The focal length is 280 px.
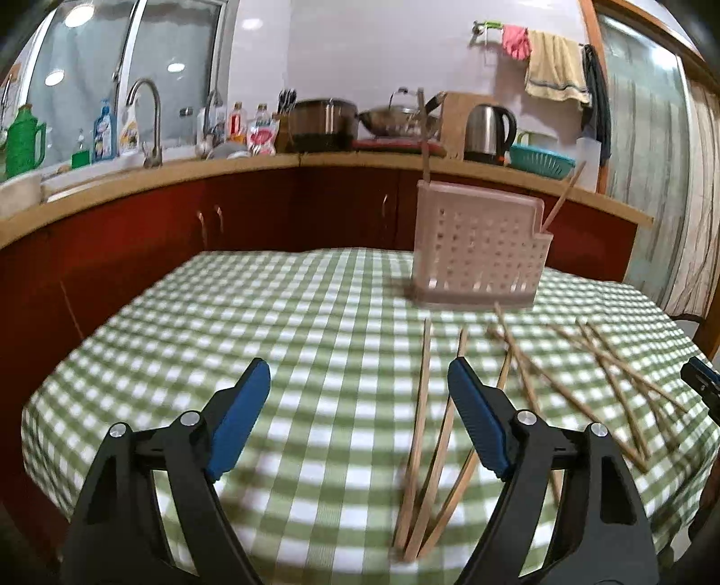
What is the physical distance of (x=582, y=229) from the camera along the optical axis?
21.95 inches

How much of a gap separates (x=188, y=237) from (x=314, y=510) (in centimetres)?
63.7

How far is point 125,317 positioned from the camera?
10.91 inches

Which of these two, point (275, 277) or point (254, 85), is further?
point (254, 85)

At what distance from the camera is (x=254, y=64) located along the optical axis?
105.9 centimetres

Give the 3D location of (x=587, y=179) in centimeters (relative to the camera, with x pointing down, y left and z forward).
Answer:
(-42.1, -85.5, 71.9)

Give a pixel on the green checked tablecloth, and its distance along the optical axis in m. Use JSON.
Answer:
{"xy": [315, 315], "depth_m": 0.315}

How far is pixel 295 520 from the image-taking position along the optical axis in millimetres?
113

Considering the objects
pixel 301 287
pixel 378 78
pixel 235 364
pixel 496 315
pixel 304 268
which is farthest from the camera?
pixel 378 78

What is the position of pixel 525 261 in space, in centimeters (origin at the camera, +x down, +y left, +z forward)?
(-3.7, -21.1, 30.7)

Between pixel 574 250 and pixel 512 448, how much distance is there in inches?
30.55

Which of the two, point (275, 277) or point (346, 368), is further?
point (275, 277)

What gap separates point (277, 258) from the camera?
473 mm

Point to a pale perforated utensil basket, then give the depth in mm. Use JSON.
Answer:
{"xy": [477, 252], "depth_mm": 300}

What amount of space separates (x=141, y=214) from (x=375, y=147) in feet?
2.370

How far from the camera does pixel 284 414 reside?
0.186 meters

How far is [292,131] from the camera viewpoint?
0.930 metres

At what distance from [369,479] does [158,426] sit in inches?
6.33

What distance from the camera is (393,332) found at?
29.0 cm

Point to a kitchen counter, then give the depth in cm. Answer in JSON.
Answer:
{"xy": [315, 160], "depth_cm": 83.0}
